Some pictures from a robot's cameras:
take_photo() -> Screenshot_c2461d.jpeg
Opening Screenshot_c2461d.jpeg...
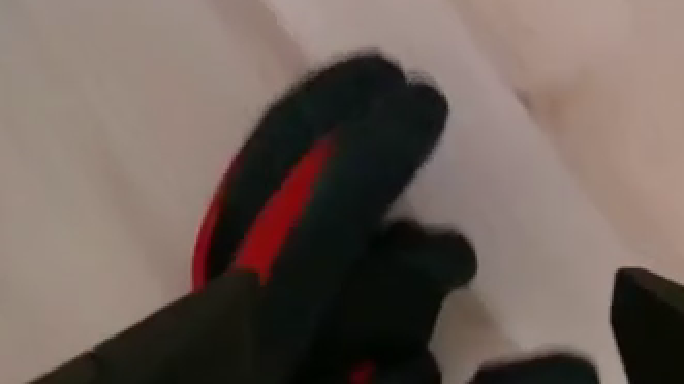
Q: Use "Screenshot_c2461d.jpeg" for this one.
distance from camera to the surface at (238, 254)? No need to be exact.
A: 14 centimetres
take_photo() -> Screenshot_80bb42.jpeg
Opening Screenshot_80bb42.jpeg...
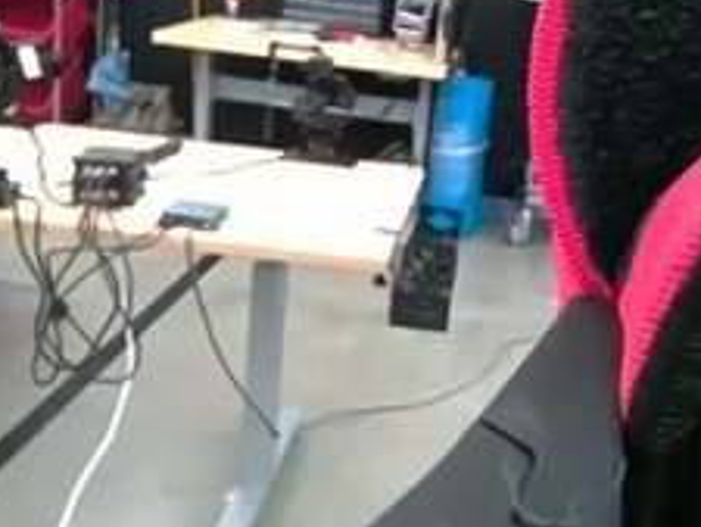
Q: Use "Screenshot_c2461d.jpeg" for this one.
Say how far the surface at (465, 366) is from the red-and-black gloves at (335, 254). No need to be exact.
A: 9 centimetres
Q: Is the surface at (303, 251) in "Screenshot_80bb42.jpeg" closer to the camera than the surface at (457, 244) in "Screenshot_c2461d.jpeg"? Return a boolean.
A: false
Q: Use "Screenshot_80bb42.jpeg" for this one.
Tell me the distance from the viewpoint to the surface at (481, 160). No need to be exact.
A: 441 centimetres
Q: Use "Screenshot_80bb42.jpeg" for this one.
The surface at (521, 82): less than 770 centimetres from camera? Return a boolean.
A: true
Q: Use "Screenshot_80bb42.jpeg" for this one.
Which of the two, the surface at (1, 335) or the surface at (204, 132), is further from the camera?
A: the surface at (204, 132)
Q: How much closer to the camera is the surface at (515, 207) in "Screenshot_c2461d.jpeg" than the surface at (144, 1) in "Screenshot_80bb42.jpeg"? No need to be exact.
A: 469 centimetres
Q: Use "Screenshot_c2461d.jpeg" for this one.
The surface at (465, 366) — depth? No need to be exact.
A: 20 centimetres
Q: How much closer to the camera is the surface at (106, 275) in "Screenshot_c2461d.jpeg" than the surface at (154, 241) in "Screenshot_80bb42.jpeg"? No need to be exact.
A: 178 centimetres
